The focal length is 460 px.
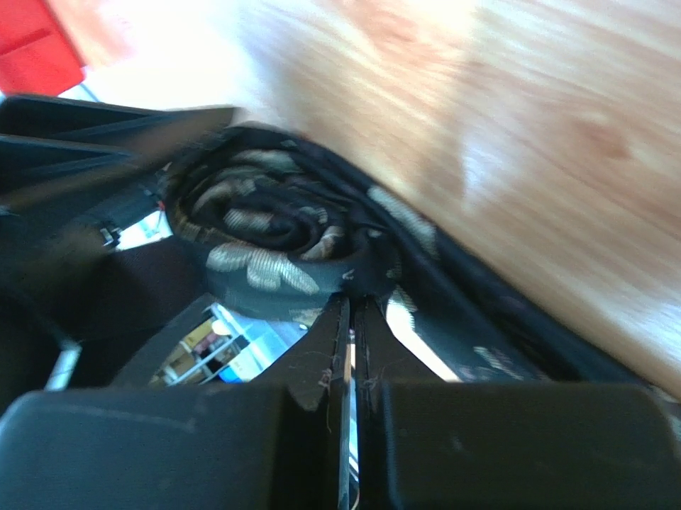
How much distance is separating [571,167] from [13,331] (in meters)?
0.17

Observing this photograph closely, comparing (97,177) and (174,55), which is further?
(174,55)

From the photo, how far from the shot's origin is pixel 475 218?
108 millimetres

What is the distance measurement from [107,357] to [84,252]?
0.153 ft

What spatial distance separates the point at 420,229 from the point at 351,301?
28mm

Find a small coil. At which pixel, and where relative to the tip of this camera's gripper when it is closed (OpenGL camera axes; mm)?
(265, 240), offset (-28, 21, 9)

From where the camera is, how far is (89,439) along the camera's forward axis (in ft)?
0.11

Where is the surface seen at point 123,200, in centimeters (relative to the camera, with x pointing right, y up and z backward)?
(-6.6, 1.7, -14.1)

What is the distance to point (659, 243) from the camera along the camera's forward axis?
7.3cm

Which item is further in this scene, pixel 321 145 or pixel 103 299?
pixel 103 299

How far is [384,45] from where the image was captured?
97 millimetres

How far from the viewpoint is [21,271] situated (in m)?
0.16

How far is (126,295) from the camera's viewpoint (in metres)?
0.19

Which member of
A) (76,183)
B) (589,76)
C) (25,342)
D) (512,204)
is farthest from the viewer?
(25,342)

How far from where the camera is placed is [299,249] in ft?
0.45

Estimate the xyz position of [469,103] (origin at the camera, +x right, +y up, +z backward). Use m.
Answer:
(0.025, 0.030, -0.088)

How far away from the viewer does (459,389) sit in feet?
0.11

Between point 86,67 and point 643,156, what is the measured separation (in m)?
0.54
